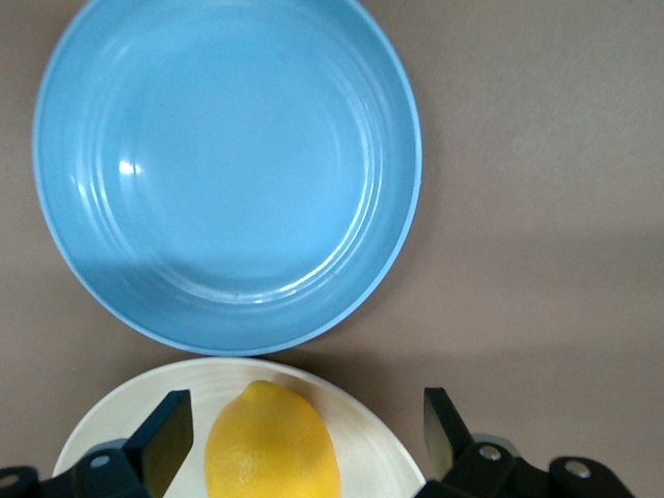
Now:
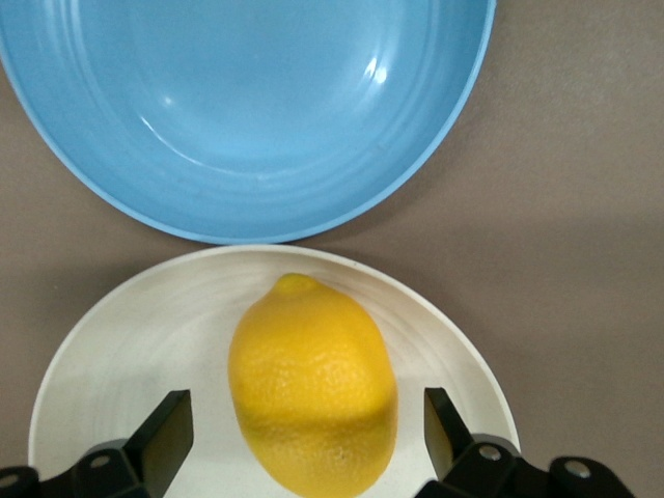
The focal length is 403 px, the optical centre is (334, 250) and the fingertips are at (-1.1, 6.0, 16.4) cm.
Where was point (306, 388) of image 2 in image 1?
[259, 486]
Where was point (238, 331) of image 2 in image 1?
[212, 430]
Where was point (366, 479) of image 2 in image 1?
out of view
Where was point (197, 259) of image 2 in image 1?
[184, 365]
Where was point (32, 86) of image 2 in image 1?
[63, 227]
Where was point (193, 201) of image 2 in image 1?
[185, 311]
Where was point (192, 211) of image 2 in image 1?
[183, 320]
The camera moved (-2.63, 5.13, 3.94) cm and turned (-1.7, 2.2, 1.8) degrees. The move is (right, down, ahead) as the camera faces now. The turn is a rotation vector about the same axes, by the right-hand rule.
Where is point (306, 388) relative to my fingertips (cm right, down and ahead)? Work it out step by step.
Match in image 1: (259, 486)
Lens distortion: small
Corrected for the turn = (259, 486) rotated by (1.7, -2.2, -1.8) degrees = (251, 474)
Shift in y = 474 - 388 = 86 px
Pixels from centre = 474 - 250 = 224 px
Depth = (focal length * move down - pixels from centre * move ahead) / shift = (403 * 5.13 - 224 * 3.94) / 86 = (2067.39 - 882.56) / 86 = 1184.83 / 86 = 13.8 cm
Right of the camera = (x - centre x) * depth / focal length = (306 - 334) * 13.8 / 403 = -1.0 cm
Down from the camera = (y - centre y) * depth / focal length = (388 - 250) * 13.8 / 403 = 4.7 cm
From the fingertips = (right, down, depth) - fingertips = (-1.0, 4.7, 13.8) - (-1.1, 6.0, 16.4) = (0.1, -1.3, -2.6) cm
Between the fingers? maybe
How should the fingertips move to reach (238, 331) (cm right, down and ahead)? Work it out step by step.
Match in image 1: (212, 430)
Lens distortion: small
Corrected for the turn = (212, 430) rotated by (1.7, -2.2, -1.8) degrees = (202, 422)
Shift in y = 422 - 331 = 91 px
Pixels from centre = 422 - 250 = 172 px
Depth = (focal length * move down - pixels from centre * move ahead) / shift = (403 * 5.13 - 172 * 3.94) / 91 = (2067.39 - 677.68) / 91 = 1389.71 / 91 = 15.3 cm
Right of the camera = (x - centre x) * depth / focal length = (238 - 334) * 15.3 / 403 = -3.6 cm
Down from the camera = (y - centre y) * depth / focal length = (331 - 250) * 15.3 / 403 = 3.1 cm
From the fingertips = (right, down, depth) - fingertips = (-3.6, 3.1, 15.3) - (-1.1, 6.0, 16.4) = (-2.5, -2.9, -1.1) cm
Between the fingers? no
